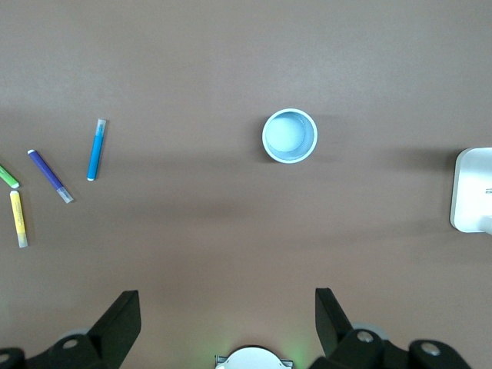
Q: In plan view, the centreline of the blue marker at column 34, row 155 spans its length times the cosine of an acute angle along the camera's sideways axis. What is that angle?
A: roughly 58 deg
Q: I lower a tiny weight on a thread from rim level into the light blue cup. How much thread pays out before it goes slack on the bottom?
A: roughly 0.09 m
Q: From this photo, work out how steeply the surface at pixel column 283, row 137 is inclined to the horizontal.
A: roughly 1 deg
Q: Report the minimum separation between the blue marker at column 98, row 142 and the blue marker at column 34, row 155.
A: roughly 0.06 m
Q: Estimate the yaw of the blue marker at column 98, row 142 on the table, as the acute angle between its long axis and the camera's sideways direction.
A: roughly 73 deg
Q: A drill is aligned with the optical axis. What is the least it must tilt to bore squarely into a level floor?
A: roughly 14 deg
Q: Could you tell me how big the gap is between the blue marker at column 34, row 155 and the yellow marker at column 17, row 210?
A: roughly 0.08 m
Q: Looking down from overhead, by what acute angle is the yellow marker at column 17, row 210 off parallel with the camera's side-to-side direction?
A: roughly 89 deg
